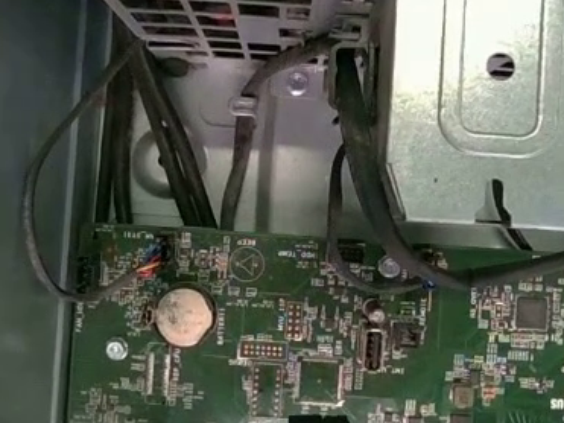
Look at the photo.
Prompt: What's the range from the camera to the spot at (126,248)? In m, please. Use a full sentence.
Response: The spot at (126,248) has a depth from the camera of 0.22 m.

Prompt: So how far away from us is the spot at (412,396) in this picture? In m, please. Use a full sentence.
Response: The depth of the spot at (412,396) is 0.22 m.

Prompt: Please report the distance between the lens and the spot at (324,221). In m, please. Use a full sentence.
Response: The picture puts the spot at (324,221) at a depth of 0.23 m.

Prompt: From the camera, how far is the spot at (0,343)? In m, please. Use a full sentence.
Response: Seen from the camera, the spot at (0,343) lies at a depth of 0.17 m.

